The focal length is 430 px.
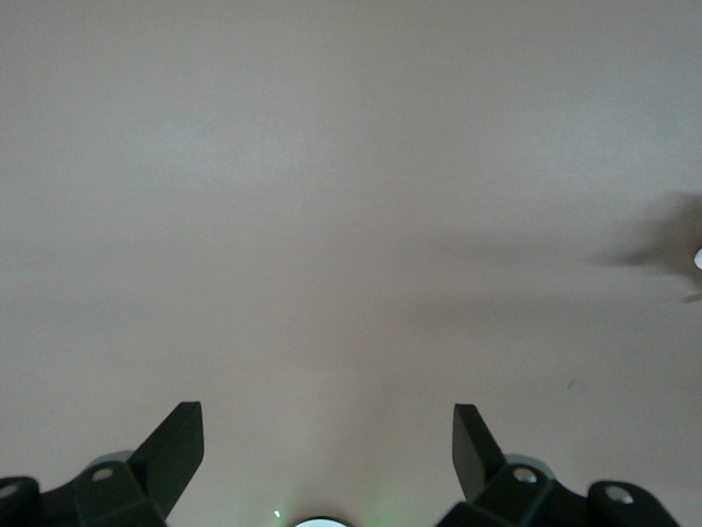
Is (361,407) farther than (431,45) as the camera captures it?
Yes

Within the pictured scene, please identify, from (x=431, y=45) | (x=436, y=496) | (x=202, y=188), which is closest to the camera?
(x=431, y=45)

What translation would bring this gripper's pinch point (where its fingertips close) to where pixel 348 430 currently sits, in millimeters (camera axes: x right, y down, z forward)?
(0, 195, 508)

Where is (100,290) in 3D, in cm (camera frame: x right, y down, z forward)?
(-38.5, 3.4, 64.0)

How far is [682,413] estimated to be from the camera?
0.652 m

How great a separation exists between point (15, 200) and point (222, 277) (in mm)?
320

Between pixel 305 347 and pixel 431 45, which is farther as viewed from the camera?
pixel 305 347

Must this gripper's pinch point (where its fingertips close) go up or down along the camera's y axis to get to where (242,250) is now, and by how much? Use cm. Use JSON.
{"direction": "up", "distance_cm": 8.8}

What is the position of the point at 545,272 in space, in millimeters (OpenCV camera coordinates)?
(279, 7, 618)

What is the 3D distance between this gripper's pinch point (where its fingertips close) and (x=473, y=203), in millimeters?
497

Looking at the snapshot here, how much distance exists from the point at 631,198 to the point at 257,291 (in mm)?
553

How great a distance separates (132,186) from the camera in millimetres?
610

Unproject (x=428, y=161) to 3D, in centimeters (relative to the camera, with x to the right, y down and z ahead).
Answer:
(10.3, -14.8, 59.3)

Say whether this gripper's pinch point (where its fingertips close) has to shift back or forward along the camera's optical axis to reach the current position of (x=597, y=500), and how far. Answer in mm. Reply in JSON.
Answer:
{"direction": "back", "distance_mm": 69}

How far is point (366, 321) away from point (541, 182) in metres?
0.318

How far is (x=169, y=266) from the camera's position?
24.82 inches

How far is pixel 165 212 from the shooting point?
616 mm

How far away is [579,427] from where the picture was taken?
26.06 inches

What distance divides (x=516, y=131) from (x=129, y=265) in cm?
58.9

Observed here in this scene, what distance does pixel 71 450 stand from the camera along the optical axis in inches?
27.23

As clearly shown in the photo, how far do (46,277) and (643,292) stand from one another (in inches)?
35.10

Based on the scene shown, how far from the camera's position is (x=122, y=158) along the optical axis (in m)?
0.603

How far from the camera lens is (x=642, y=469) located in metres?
0.672

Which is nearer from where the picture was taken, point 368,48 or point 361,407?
point 368,48

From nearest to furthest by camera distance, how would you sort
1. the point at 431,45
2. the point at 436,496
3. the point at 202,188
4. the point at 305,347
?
the point at 431,45
the point at 202,188
the point at 305,347
the point at 436,496

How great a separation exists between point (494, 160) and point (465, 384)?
0.336m

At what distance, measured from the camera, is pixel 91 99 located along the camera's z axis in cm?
58.9
